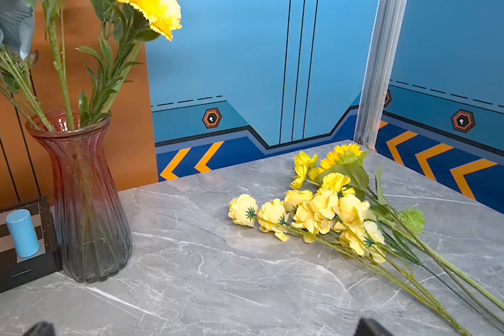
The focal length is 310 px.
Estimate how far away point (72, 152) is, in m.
0.365
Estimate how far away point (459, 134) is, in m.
0.662
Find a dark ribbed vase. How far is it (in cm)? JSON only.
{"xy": [93, 234], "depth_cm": 41.1}
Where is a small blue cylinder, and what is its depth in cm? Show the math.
Position in the image: (19, 222)
Edge pixels: (16, 210), (29, 256)
Size in the image = sqrt((29 - 16)**2 + (256 - 210)**2) = 48 px
Physical size ~ 6.5 cm
Depth = focal length * physical size / size in the image = 310 * 6.5 / 48 = 42.0 cm
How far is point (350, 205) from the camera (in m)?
0.461
